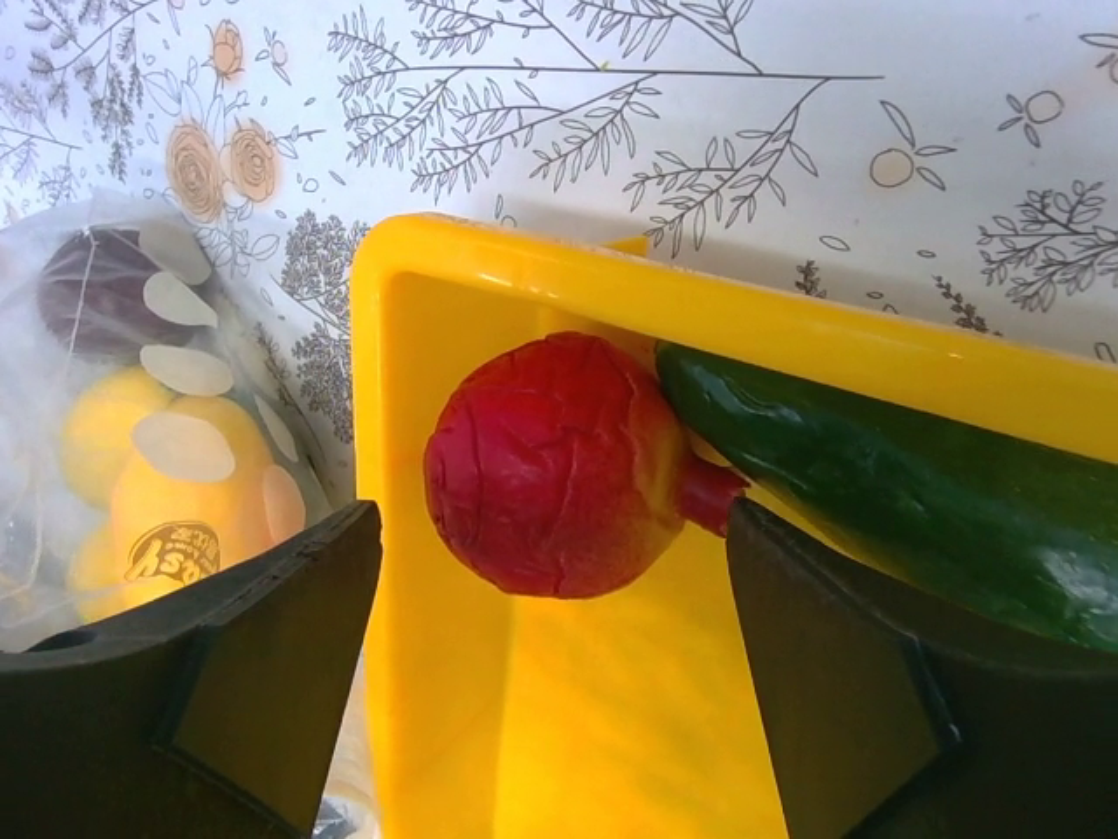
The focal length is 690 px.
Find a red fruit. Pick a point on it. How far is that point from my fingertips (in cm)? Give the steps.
Where the fingertips would meet: pixel (553, 515), depth ≈ 14.9 cm
Red fruit: pixel (565, 476), depth ≈ 14.6 cm
Forward = object depth − fingertip depth = 14.6 − 14.9 = -0.3 cm
Right of the fingertips ≈ 0.3 cm
Down from the fingertips ≈ -0.9 cm
Straight-line distance = √(forward² + right² + down²) = √((-0.3)² + 0.3² + (-0.9)²) = 1.0 cm
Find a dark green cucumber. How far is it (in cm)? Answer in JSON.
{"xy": [1000, 523], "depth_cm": 11.7}
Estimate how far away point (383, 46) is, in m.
0.209
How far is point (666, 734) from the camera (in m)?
0.232
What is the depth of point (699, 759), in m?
0.228
